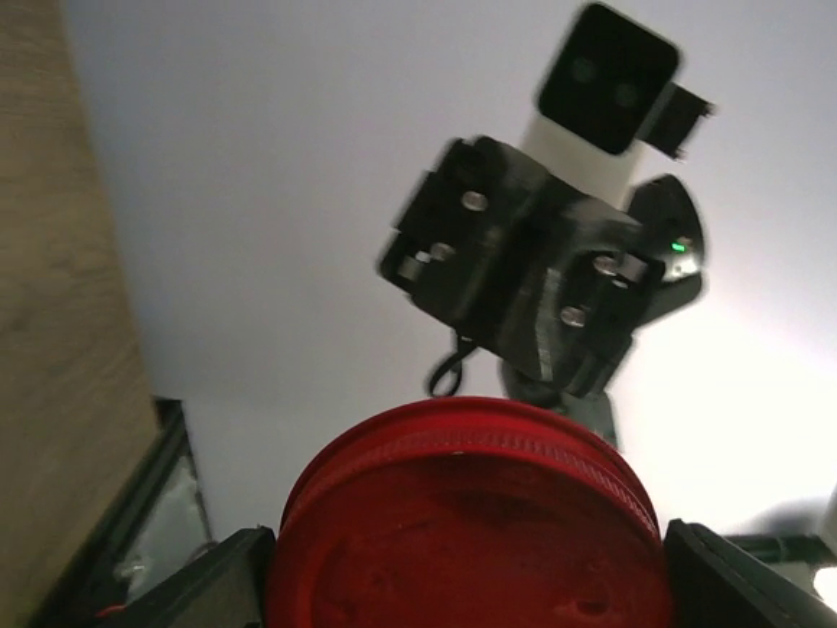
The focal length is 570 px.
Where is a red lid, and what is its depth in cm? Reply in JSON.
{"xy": [469, 544], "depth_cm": 8.0}
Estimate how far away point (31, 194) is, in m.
0.41
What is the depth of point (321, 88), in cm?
55.1
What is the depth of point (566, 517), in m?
0.08
